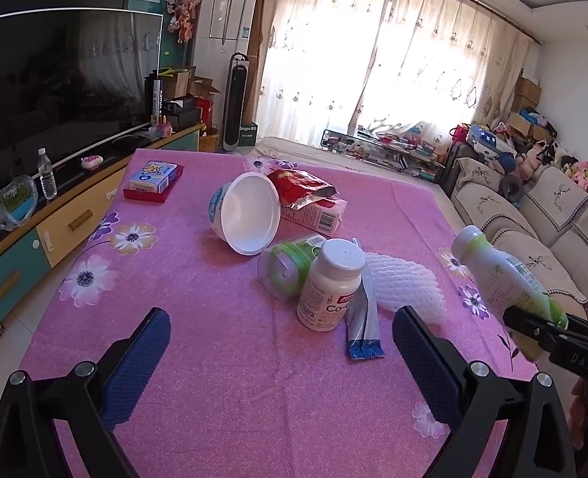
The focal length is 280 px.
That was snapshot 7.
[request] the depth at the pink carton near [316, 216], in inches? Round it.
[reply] 15 inches or so.
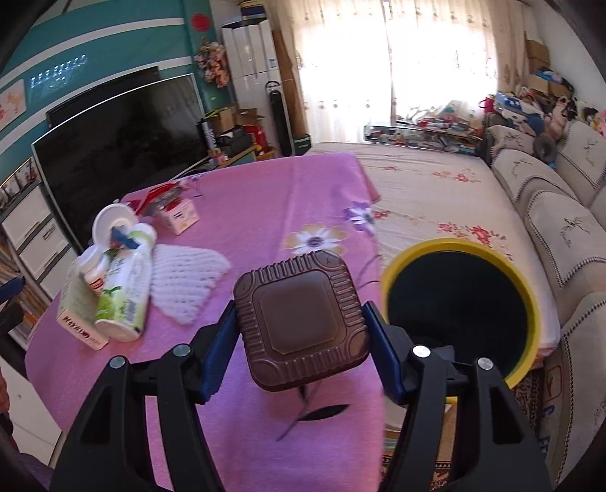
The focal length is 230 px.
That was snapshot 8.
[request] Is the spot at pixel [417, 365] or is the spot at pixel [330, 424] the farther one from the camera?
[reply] It's the spot at pixel [330, 424].
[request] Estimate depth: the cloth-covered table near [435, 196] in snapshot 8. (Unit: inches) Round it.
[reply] About 49 inches from the camera.
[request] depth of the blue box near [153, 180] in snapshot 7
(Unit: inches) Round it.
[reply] Depth: 14 inches.
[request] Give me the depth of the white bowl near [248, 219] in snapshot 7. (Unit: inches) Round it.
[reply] 14 inches from the camera.
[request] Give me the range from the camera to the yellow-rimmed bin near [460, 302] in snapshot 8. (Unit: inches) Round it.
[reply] It's about 12 inches away.
